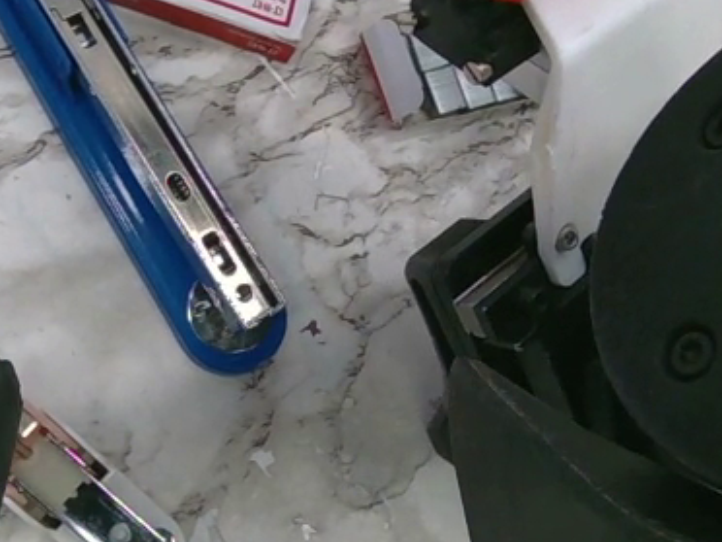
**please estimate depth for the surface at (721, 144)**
10 centimeters

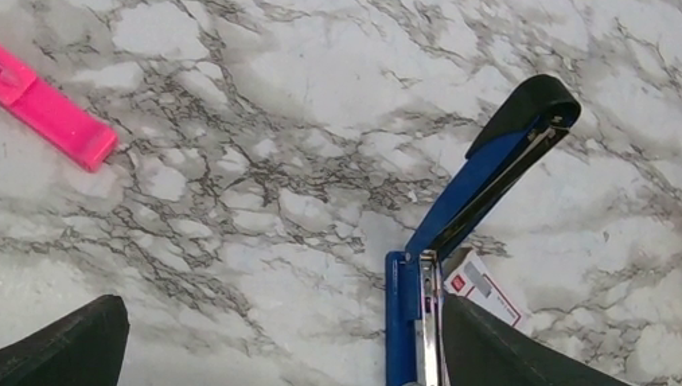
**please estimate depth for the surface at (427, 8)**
46 centimeters

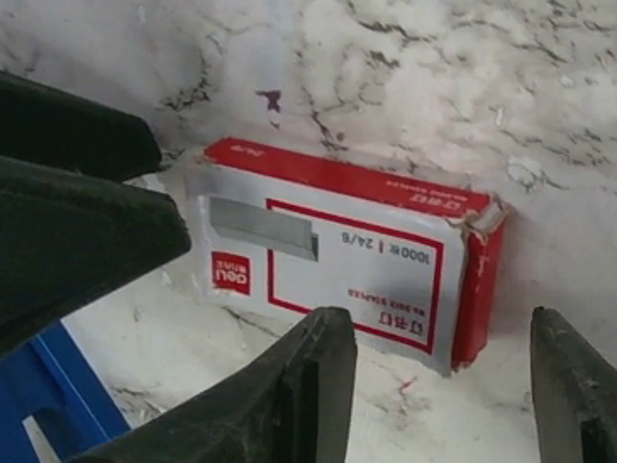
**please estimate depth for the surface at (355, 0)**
16 centimeters

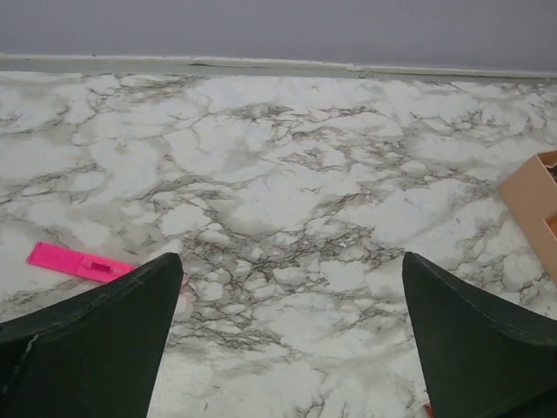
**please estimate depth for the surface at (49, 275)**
42 centimeters

